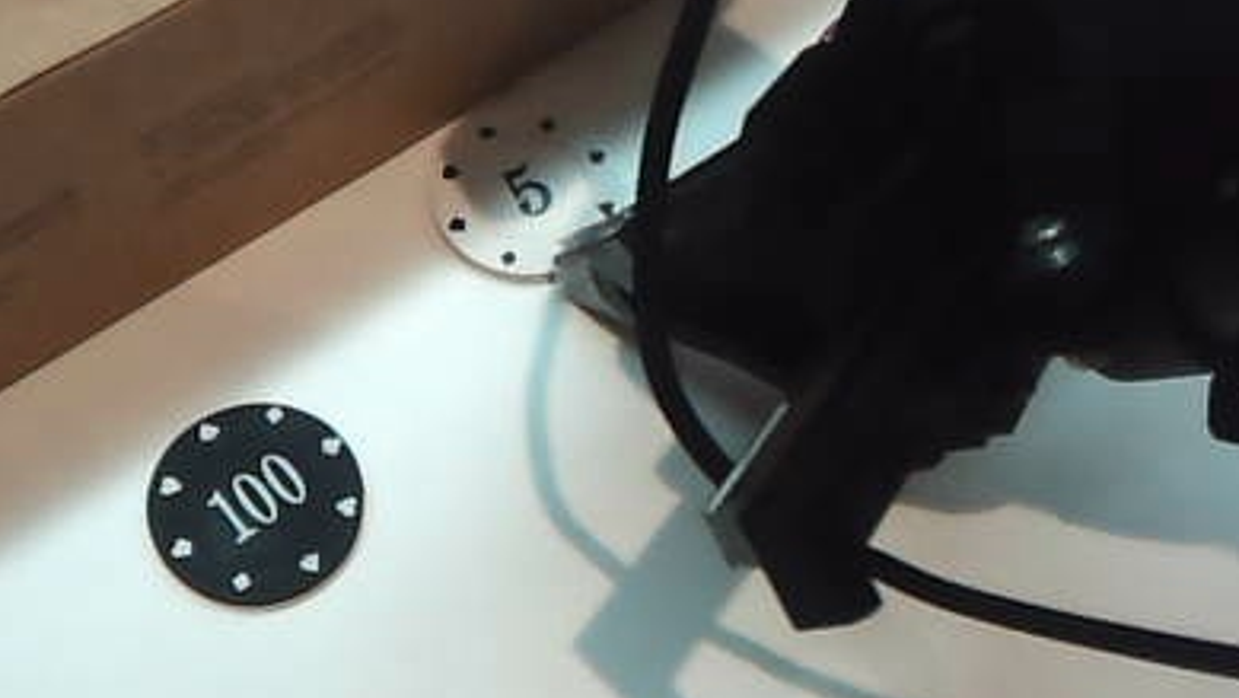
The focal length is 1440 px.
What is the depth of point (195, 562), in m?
0.252
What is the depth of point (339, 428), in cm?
26.6
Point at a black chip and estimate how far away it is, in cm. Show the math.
Pixel: (259, 482)
Opposite edges: (148, 505), (361, 505)
Apparent size = 361 - 148 = 213 px
Physical size: about 3.8 cm
Distance = focal length * physical size / apparent size = 1440 * 3.8 / 213 = 25.7 cm
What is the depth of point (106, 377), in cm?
26.9
